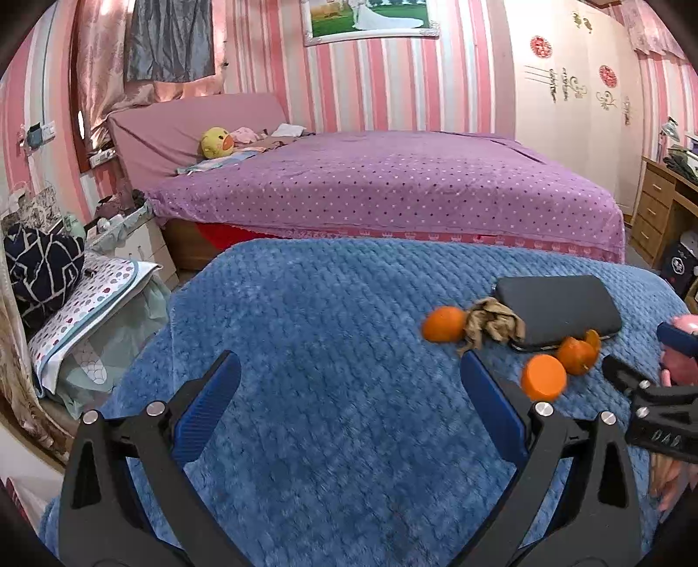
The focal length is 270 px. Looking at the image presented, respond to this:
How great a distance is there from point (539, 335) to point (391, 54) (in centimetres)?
281.1

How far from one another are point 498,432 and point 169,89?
198.3 cm

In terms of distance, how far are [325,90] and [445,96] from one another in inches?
47.23

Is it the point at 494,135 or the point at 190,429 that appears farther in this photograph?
the point at 494,135

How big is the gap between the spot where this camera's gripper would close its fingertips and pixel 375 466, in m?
0.082

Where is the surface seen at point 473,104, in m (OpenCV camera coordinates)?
(1.212, -1.677, 2.022)

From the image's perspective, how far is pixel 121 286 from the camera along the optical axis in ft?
1.321

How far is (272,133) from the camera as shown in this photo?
2.243 m

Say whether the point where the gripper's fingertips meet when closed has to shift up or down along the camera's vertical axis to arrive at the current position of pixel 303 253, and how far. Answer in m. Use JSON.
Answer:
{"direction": "up", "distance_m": 0.063}

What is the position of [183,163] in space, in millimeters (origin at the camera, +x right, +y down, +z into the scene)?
(-1020, -705, 1332)

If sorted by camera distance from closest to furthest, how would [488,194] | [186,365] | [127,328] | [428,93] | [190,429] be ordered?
[190,429], [186,365], [127,328], [488,194], [428,93]

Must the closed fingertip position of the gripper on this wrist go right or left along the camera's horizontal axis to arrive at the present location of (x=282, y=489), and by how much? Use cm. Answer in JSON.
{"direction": "left", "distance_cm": 3.9}

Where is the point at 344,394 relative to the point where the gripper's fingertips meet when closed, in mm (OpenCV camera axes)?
(-3, 47, 46)

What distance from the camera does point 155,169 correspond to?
3.724ft

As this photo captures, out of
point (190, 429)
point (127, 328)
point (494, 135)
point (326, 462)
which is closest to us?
point (190, 429)

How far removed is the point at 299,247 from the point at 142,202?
3.920 feet

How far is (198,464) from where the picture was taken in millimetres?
127

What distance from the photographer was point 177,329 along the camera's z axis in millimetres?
220

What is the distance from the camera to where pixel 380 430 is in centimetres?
15.4

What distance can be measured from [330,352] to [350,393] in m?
0.040

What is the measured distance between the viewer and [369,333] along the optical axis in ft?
0.714

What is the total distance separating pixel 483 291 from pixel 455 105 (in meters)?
2.651

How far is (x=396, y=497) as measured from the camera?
0.379ft

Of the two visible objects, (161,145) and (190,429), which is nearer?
(190,429)

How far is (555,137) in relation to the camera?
4.856 feet

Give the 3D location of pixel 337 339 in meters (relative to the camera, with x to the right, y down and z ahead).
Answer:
(-0.010, 0.051, 0.216)

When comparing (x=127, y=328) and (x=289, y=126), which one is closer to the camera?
(x=127, y=328)
